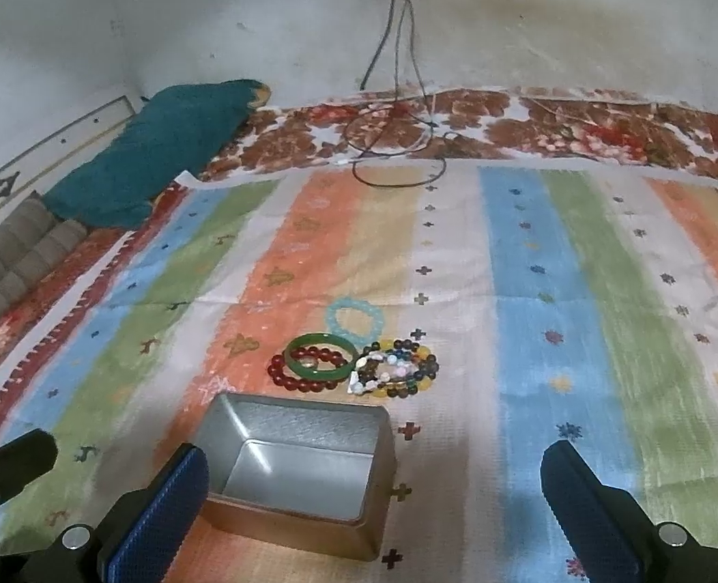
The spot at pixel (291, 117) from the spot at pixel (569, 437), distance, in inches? about 40.6 in
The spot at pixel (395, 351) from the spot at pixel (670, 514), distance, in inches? about 11.6 in
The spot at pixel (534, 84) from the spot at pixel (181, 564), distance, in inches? about 45.9 in
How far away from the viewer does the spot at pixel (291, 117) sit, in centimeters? about 106.2 cm
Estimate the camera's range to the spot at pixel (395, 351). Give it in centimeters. about 41.0 cm
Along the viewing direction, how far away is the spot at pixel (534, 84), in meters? about 0.929 m
